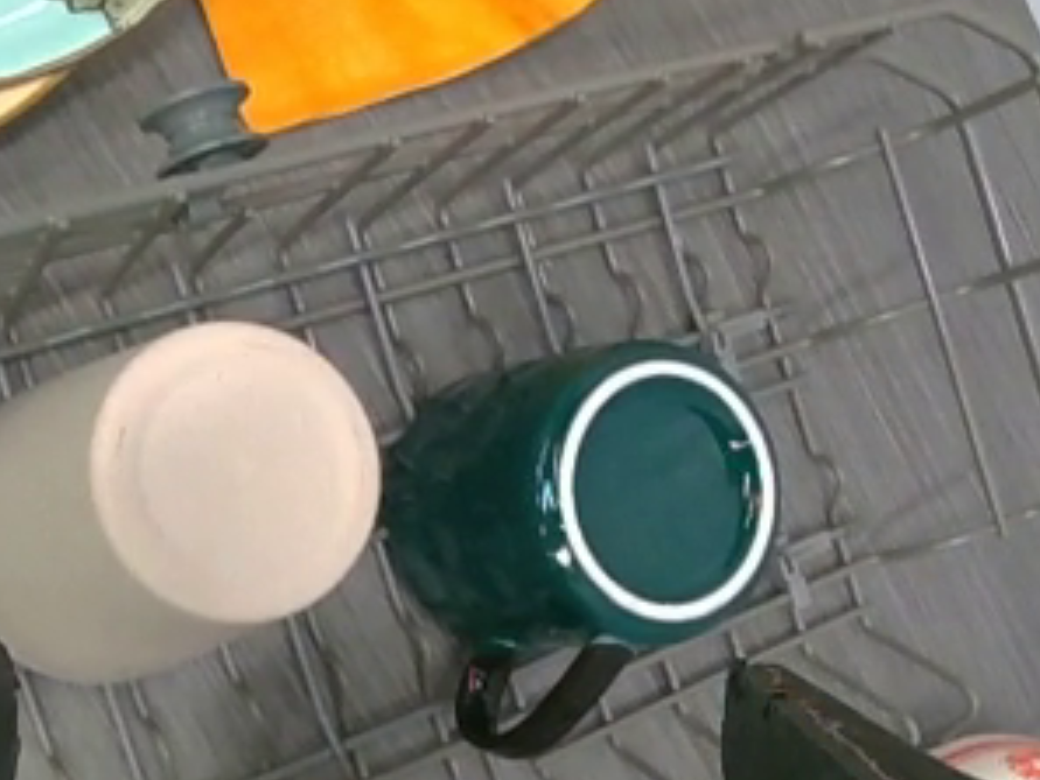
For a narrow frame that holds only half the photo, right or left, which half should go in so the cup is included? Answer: left
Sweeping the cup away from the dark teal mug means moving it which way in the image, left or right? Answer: left
